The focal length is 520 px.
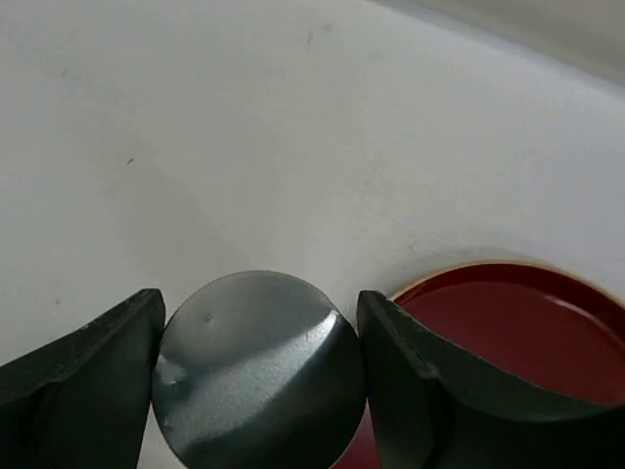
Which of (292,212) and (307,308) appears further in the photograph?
(292,212)

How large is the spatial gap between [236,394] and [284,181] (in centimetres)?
28.5

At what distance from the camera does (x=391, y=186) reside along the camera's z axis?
1.366ft

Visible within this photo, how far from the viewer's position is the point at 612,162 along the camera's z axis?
1.539 ft

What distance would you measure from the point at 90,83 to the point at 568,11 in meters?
0.408

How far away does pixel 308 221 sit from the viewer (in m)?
0.392

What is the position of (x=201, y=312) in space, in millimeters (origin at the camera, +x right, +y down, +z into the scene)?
(-30, 21, 138)

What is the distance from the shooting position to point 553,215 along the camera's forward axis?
43.9cm

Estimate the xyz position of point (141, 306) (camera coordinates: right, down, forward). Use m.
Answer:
(-0.042, 0.017, 0.124)

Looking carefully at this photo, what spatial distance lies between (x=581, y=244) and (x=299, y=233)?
0.233 m

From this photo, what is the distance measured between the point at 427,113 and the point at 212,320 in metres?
0.356

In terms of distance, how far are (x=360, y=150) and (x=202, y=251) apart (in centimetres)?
15.0

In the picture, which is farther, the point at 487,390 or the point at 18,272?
the point at 18,272

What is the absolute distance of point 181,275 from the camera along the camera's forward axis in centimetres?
35.9

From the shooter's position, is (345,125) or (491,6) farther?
(491,6)

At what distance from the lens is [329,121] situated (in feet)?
1.392

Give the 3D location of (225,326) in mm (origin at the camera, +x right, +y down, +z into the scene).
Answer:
(-23, 24, 135)

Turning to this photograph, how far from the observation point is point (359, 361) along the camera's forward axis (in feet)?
0.434

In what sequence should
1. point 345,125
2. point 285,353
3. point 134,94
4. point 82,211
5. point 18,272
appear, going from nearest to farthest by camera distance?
point 285,353 → point 18,272 → point 82,211 → point 134,94 → point 345,125

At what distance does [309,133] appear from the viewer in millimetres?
417

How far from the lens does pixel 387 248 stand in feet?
1.308

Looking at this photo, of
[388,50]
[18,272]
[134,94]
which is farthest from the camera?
[388,50]

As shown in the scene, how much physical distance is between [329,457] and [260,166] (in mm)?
297
